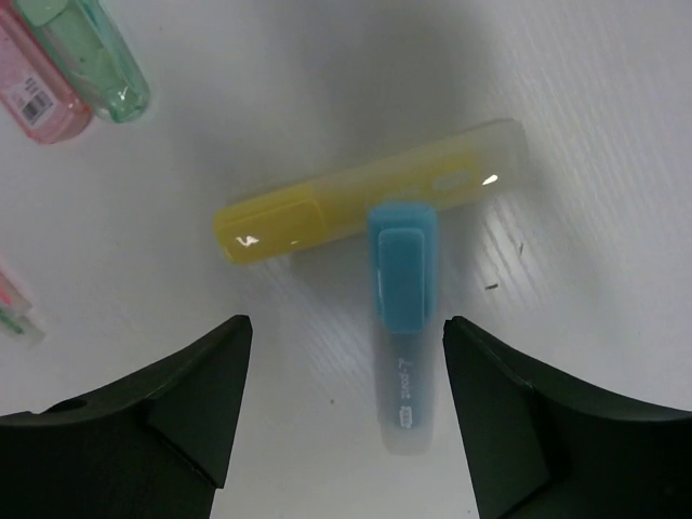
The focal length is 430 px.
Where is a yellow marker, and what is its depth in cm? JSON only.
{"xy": [448, 173], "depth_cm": 15.3}
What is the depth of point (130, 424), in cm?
6.9
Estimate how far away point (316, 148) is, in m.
0.158
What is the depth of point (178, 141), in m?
0.163
